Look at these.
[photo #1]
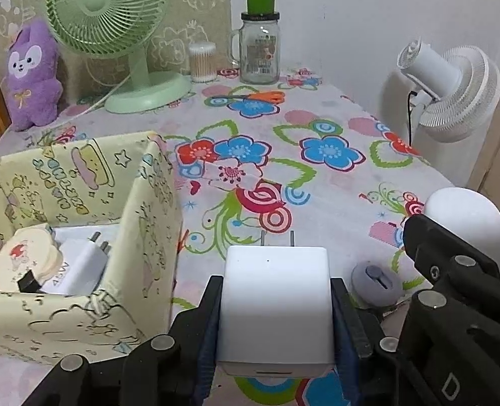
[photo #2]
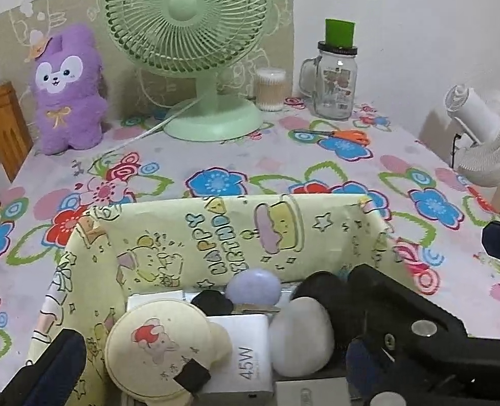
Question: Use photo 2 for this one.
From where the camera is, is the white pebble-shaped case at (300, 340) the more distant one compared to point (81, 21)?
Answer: no

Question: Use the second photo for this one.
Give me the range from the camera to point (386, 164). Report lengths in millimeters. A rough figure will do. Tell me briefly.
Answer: Looks like 437 millimetres.

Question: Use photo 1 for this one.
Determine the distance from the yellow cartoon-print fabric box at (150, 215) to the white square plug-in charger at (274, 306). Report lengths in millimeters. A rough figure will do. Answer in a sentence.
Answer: I'd say 112 millimetres.

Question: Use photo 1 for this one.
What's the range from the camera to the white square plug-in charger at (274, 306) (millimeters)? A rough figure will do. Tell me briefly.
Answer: Around 99 millimetres.

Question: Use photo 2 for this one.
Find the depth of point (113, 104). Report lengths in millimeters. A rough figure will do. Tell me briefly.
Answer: Somewhere near 553 millimetres.

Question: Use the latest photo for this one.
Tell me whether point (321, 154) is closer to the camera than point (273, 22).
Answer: yes

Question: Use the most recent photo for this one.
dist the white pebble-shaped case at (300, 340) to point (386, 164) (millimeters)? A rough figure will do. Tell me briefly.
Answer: About 341 millimetres.

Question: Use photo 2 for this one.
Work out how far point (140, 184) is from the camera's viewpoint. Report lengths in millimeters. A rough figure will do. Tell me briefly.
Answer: Estimated at 382 millimetres.

